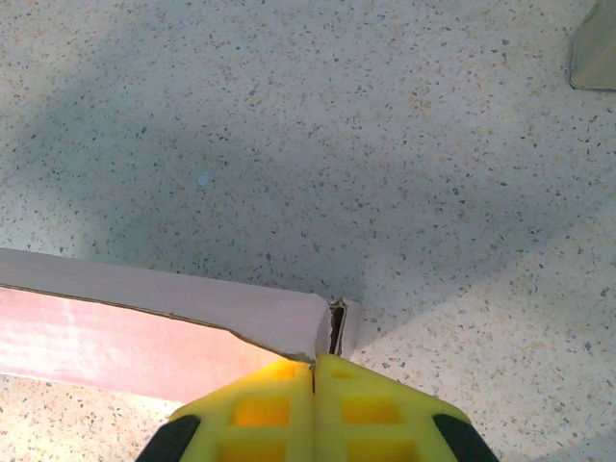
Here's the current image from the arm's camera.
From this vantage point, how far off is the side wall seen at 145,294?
110mm

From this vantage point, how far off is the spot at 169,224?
260mm

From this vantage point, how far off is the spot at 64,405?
249mm

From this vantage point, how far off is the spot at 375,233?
235mm

